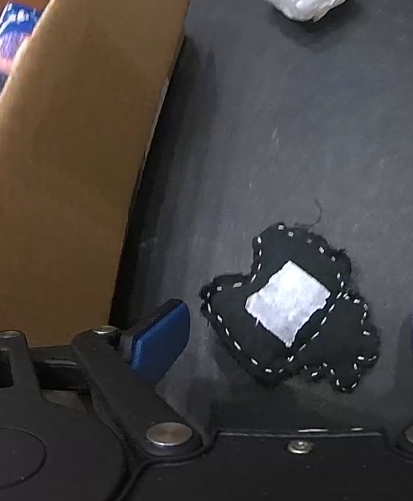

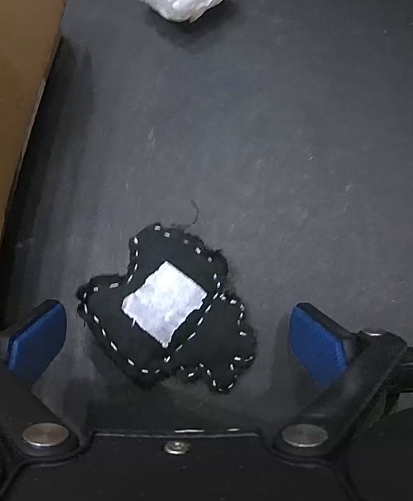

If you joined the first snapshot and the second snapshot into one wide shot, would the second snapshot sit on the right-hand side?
Yes
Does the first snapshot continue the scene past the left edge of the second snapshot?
Yes
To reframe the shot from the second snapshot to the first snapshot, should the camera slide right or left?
Left
